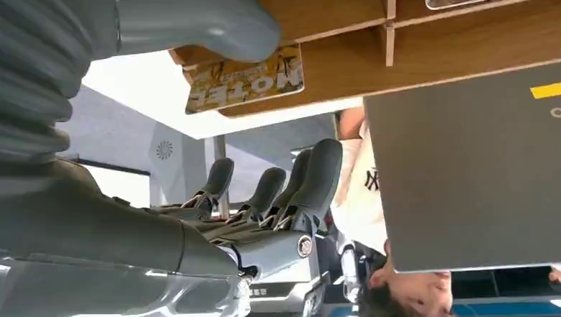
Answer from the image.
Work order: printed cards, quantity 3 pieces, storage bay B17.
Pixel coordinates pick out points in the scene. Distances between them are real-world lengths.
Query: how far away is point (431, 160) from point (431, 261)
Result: 8.6cm.
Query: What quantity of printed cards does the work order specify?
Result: 3 pieces
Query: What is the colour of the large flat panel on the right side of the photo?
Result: The large flat panel is grey.
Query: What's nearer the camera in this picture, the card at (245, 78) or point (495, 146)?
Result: The card at (245, 78).
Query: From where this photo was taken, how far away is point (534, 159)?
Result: 24.8cm.
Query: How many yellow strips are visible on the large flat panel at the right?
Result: One strip
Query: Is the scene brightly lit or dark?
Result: The scene is brightly lit.
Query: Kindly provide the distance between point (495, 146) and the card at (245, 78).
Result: 23.3cm.
